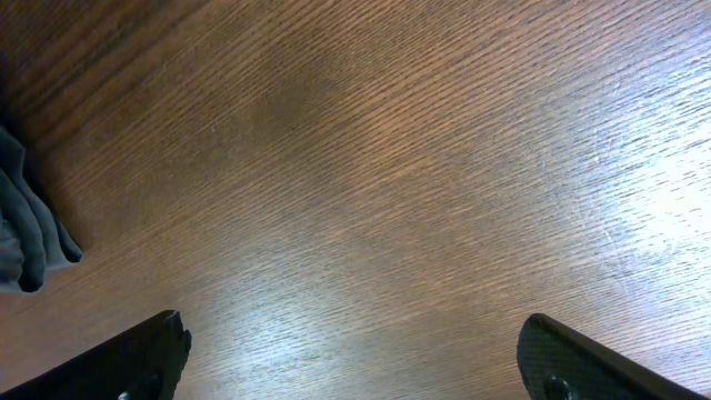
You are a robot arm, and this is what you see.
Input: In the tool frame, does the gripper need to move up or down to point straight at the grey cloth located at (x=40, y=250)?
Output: down
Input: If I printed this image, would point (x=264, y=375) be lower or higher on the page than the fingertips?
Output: lower
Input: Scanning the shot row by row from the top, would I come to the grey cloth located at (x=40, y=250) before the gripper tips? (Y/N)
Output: Y
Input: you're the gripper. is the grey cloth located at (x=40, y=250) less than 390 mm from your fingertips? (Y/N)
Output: Y
